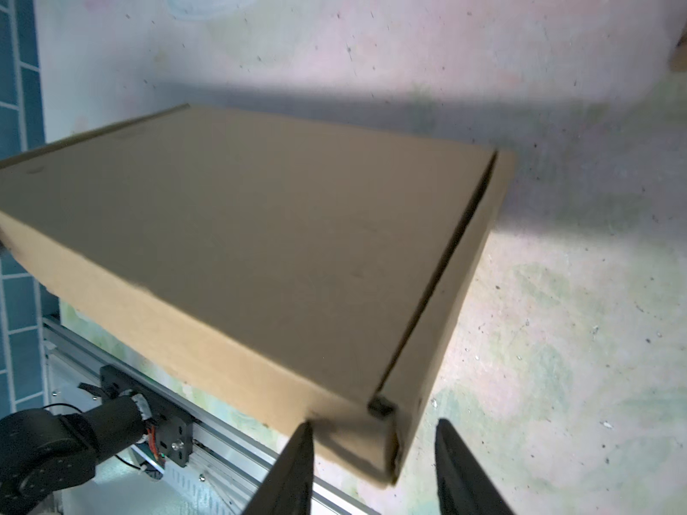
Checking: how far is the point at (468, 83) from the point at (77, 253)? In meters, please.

~0.226 m

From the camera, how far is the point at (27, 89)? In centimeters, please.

~52.8 cm

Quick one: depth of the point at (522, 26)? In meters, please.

~0.175 m

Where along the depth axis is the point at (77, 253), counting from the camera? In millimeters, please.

~122 mm

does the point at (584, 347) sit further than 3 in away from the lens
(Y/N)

Y

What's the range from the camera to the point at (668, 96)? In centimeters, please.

~14.4 cm

